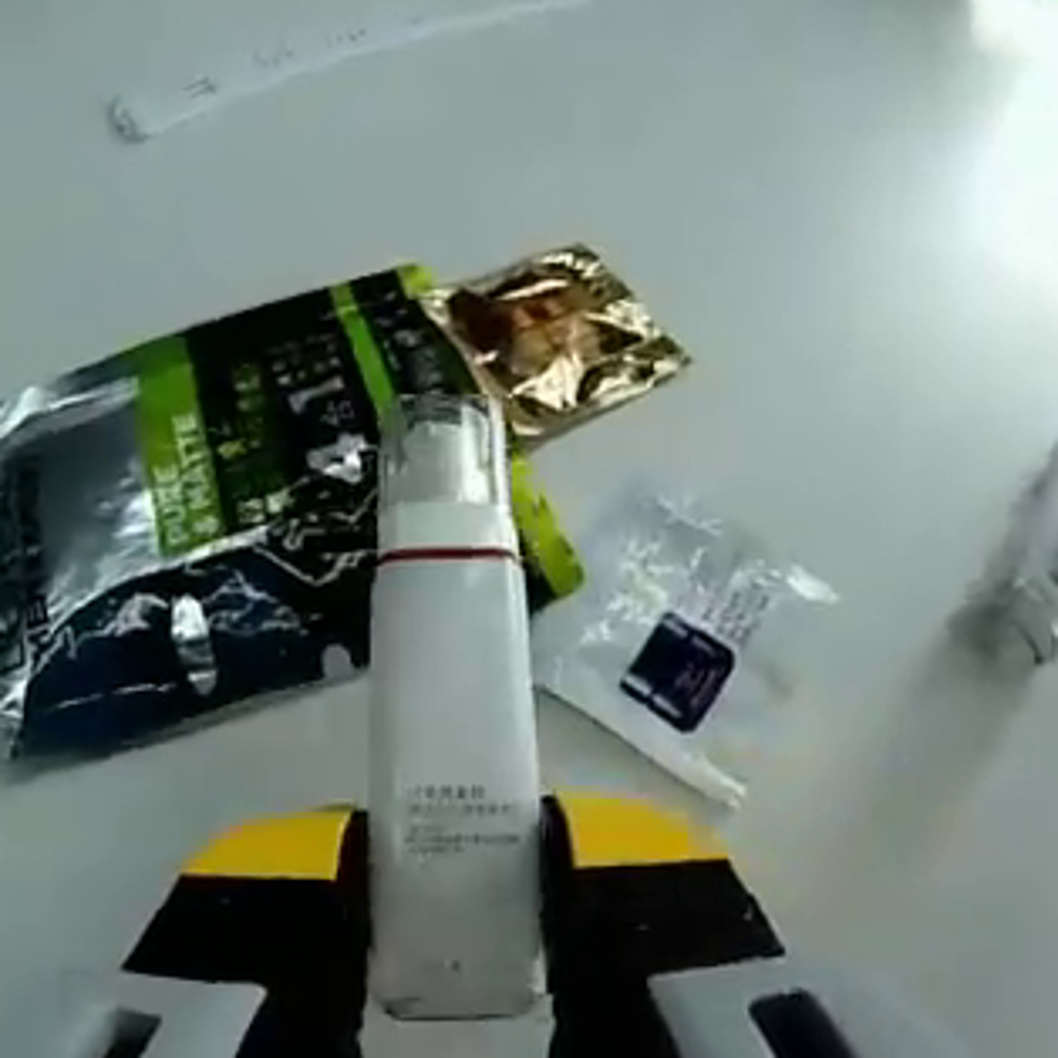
Q1. If the gripper traveled in a straight line from the camera to each object, which trip would be shorter, the white tube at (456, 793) or the green packet at (173, 500)?
[A] the white tube
[B] the green packet
A1. A

Q2. If the white tube should be pushed away from the green packet at (173, 500), do the fingers go on its right or left side in the camera image?
[A] right
[B] left
A2. B

Q3. To bring the green packet at (173, 500) to the middle of the view, should the viewport pan left or right?
[A] left
[B] right
A3. A

Q4. If a level laser beam moves upward across the image from its bottom, which of the white tube or the green packet at (173, 500) does it cross first?
[A] the green packet
[B] the white tube
A4. B

Q5. Would the lens need a shorter focus distance for the white tube than for the green packet at (173, 500)?
[A] yes
[B] no
A5. A

